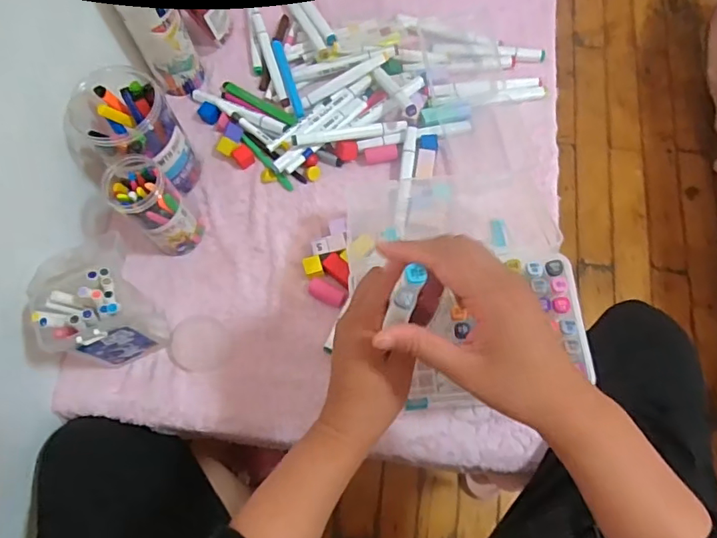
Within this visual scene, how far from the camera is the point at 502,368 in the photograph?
0.300m

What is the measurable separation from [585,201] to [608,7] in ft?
2.111

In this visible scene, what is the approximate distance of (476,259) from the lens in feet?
1.028

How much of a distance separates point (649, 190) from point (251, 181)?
0.944 m

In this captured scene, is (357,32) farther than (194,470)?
Yes

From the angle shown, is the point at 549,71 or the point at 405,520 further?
the point at 405,520

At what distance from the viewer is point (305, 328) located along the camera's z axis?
57.3 cm

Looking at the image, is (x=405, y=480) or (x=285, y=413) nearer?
(x=285, y=413)

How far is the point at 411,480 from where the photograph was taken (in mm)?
965

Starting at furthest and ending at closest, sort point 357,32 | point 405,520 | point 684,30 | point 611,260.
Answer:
1. point 684,30
2. point 611,260
3. point 405,520
4. point 357,32

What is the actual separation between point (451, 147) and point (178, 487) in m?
0.513

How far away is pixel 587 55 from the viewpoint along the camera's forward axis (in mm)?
1353

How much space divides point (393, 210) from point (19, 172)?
391 millimetres

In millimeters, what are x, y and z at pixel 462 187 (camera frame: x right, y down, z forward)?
(126, -99, 623)

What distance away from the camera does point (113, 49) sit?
617 mm

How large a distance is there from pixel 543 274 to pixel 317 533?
263 mm

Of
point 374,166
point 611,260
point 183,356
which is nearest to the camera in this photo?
point 183,356

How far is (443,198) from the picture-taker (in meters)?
0.612

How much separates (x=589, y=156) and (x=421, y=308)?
1.027 m

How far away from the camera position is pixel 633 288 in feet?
3.577

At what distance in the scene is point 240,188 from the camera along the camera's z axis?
64.4 centimetres

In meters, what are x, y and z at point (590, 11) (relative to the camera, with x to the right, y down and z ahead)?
(0.634, -0.704, 1.414)

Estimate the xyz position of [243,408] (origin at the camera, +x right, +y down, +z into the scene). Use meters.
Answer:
(-0.124, 0.150, 0.545)
